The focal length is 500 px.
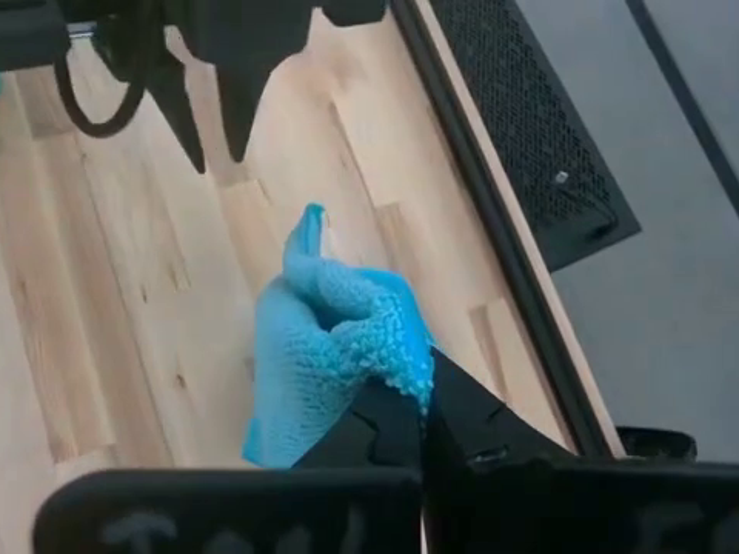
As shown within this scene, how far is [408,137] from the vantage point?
48.8cm

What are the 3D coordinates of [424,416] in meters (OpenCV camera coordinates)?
(0.009, 0.023, 0.081)

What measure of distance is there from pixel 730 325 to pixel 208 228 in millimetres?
1681

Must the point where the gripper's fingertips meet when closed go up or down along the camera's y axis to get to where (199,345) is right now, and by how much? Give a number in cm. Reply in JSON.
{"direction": "down", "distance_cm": 3.7}

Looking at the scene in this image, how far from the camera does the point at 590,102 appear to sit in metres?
1.634

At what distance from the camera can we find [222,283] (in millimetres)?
417

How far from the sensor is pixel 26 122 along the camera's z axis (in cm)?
41.1

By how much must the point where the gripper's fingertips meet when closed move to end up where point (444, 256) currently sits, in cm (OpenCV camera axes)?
(6.2, -3.8, 35.7)

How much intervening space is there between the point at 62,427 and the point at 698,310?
5.554 ft

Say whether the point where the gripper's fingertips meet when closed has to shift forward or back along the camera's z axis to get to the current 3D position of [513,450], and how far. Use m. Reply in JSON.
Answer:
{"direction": "back", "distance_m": 0.047}

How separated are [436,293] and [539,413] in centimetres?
14.1

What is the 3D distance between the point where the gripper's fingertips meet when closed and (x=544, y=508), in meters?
0.066

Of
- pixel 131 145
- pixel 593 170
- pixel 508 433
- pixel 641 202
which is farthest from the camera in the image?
pixel 641 202

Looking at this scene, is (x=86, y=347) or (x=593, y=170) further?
(x=593, y=170)

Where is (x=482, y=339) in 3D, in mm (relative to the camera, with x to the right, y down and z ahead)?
(102, 56, 455)

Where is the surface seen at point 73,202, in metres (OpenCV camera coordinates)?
(-0.246, -0.062, 0.405)

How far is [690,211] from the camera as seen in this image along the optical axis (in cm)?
161.6

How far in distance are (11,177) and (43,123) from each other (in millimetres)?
54

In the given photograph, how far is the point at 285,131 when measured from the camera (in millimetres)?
462

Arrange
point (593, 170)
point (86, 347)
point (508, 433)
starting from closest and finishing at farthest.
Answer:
point (508, 433)
point (86, 347)
point (593, 170)

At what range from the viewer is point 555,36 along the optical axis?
1670mm

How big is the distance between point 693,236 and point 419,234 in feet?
4.901

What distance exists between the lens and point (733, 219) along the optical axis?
1647mm

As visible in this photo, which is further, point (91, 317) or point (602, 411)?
point (602, 411)

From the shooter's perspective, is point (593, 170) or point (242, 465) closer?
point (242, 465)

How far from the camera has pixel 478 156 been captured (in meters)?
0.478

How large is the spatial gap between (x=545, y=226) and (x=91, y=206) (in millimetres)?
654
